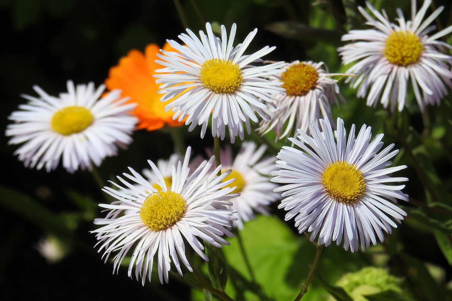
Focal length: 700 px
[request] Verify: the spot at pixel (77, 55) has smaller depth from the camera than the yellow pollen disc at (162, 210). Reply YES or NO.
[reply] NO
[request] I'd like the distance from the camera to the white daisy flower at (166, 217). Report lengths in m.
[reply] The depth is 0.178 m.
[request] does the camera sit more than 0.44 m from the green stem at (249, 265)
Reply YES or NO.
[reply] NO
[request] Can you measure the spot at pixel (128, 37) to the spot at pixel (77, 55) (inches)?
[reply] Best guess: 1.1 in.
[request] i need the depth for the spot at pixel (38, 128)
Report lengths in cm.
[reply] The spot at pixel (38, 128) sits about 24.0 cm away.
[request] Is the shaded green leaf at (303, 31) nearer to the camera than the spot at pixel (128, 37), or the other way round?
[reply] The shaded green leaf at (303, 31), by the look of it.
